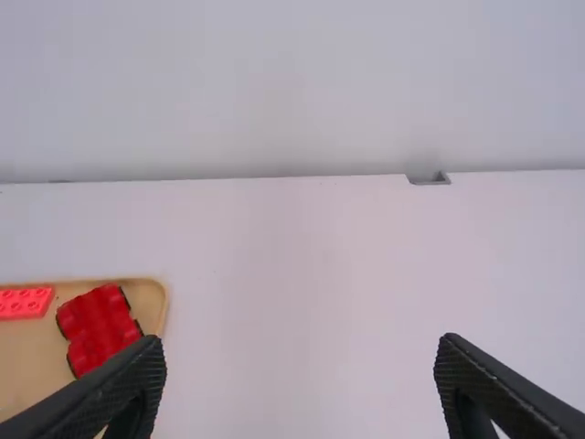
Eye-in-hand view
### distance gripper fingertips→the bright red brick (centimeters)?
39.1

